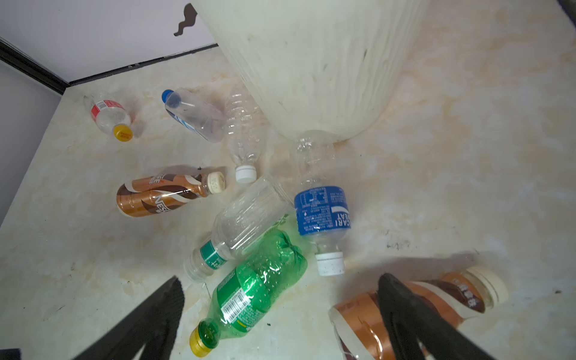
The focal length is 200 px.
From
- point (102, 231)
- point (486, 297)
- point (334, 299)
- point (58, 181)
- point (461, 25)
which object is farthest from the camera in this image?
point (58, 181)

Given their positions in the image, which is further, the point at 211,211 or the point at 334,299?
the point at 211,211

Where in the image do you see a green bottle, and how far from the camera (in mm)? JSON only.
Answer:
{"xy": [258, 286], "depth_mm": 228}

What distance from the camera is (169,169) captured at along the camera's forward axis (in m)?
0.396

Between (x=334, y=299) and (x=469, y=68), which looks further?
(x=469, y=68)

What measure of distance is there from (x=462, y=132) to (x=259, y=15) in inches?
11.87

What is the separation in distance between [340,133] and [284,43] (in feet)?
0.520

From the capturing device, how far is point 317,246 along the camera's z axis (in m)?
0.245

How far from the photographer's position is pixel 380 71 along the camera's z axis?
0.202 meters

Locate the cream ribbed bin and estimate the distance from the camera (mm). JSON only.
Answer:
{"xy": [311, 62], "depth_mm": 172}

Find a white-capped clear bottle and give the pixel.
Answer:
(244, 134)

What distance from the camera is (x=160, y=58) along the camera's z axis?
55.6 cm

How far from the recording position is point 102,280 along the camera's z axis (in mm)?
351

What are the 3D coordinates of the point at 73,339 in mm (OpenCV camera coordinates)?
(-335, 253, 326)

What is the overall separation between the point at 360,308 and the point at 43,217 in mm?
654

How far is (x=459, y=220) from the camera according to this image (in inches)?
9.61

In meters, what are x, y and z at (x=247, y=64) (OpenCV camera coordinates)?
(-0.032, -0.099, 0.198)

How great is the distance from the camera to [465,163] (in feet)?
0.861

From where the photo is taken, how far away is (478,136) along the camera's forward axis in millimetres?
269

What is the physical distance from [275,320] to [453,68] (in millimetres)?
430
